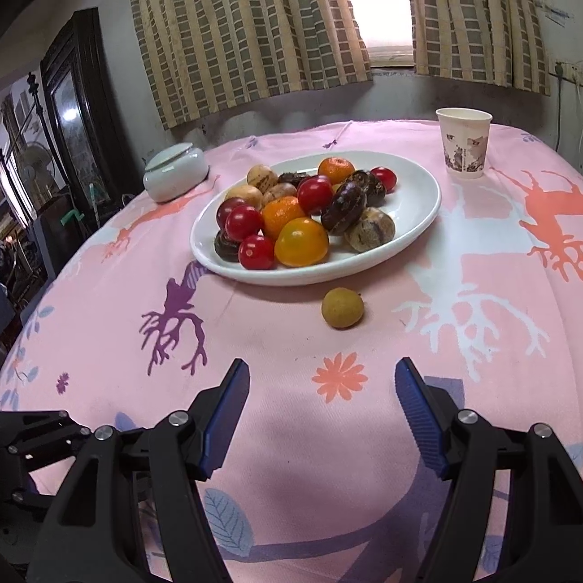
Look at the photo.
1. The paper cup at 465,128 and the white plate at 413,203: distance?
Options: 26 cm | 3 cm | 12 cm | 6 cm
12 cm
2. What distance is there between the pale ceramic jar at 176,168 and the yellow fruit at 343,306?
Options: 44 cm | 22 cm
44 cm
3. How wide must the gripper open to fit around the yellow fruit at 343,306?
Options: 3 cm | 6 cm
3 cm
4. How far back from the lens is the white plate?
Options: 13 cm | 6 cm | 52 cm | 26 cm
26 cm
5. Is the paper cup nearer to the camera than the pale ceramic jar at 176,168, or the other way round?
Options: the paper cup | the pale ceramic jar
the paper cup
